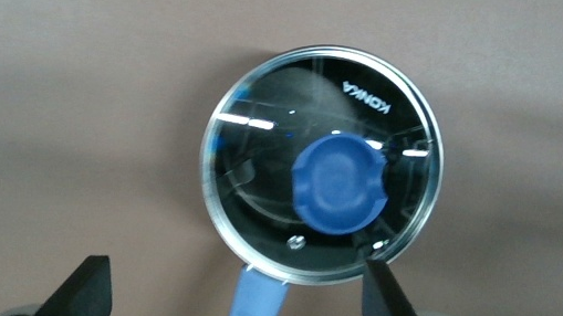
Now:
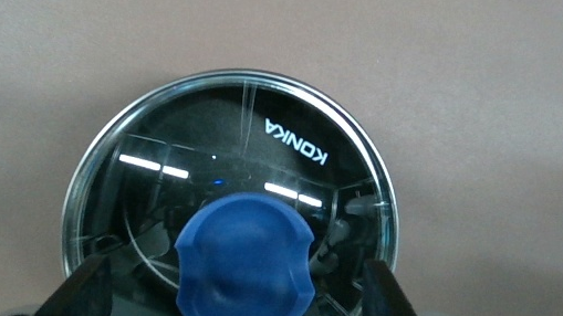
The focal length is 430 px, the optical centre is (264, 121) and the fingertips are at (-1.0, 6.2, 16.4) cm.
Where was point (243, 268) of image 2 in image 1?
[337, 183]
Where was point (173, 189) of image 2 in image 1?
[261, 136]
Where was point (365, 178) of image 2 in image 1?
[417, 124]
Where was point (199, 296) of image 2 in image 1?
[308, 203]
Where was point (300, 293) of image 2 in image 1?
[376, 200]
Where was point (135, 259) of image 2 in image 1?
[229, 185]
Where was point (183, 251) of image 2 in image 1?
[297, 173]
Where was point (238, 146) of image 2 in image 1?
[311, 103]
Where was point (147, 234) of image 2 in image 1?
[238, 168]
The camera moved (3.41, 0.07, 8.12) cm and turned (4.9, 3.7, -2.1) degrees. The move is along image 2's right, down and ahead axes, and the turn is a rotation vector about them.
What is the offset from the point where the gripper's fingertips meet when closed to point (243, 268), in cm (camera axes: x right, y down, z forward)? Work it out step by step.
Match in image 1: (337, 183)
Lens distortion: small
With the camera's turn undone = (337, 183) rotated by (-4.9, -3.7, 2.1) degrees = (307, 223)
Disparity in x = 307 − 243 = 64 px
Pixels from centre = 307 − 264 = 43 px
Depth = (focal length × move right − pixels from centre × move ahead) / disparity = (430 × 3.41 − 43 × 8.12) / 64 = (1466.3 − 349.16) / 64 = 1117.14 / 64 = 17.5 cm
Right of the camera = (x − centre x) × depth / focal length = (243 − 264) × 17.5 / 430 = -0.9 cm
Down from the camera = (y − centre y) × depth / focal length = (268 − 121) × 17.5 / 430 = 6.0 cm
From the fingertips = (right, down, depth) − fingertips = (-0.9, 6.0, 17.5) − (-1.0, 6.2, 16.4) = (0.1, -0.2, 1.1) cm
Between the fingers? maybe
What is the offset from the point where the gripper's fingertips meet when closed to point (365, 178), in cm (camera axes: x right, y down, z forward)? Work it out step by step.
Match in image 1: (417, 124)
Lens distortion: small
With the camera's turn undone = (417, 124) rotated by (-4.9, -3.7, 2.1) degrees = (386, 165)
Disparity in x = 386 − 365 = 21 px
Pixels from centre = 386 − 264 = 122 px
Depth = (focal length × move right − pixels from centre × move ahead) / disparity = (430 × 3.41 − 122 × 8.12) / 21 = (1466.3 − 990.64) / 21 = 475.66 / 21 = 22.7 cm
Right of the camera = (x − centre x) × depth / focal length = (365 − 264) × 22.7 / 430 = 5.3 cm
Down from the camera = (y − centre y) × depth / focal length = (178 − 121) × 22.7 / 430 = 3.0 cm
From the fingertips = (right, down, depth) − fingertips = (5.3, 3.0, 22.7) − (-1.0, 6.2, 16.4) = (6.3, -3.2, 6.3) cm
Between the fingers? no
